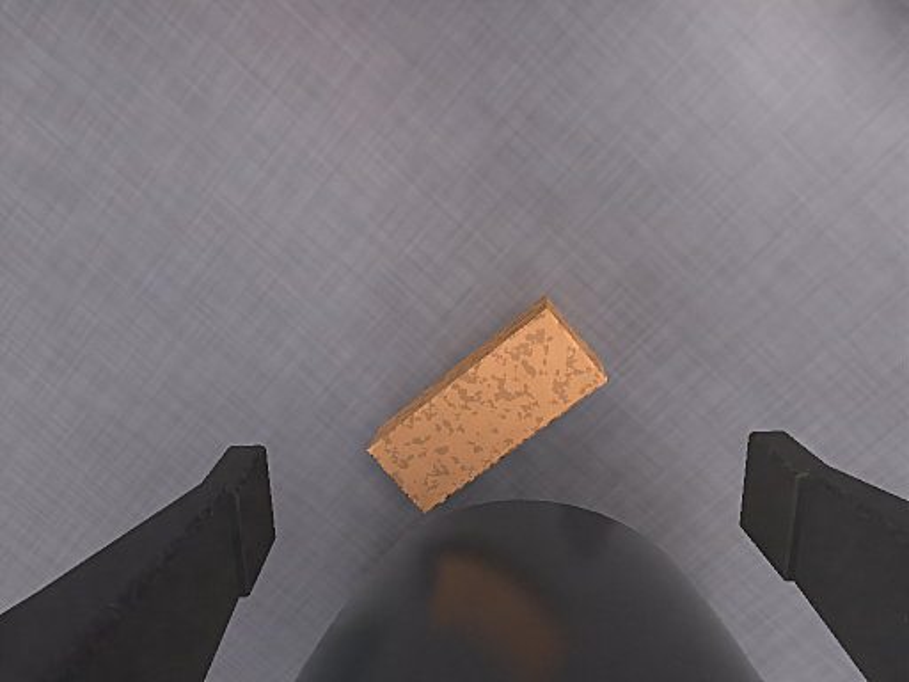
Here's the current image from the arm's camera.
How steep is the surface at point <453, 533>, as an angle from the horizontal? 81°
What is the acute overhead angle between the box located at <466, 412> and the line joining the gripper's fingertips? 39°
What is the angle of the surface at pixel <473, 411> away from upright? 90°
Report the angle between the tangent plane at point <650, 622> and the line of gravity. 5°
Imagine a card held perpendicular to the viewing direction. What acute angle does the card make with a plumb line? 74°
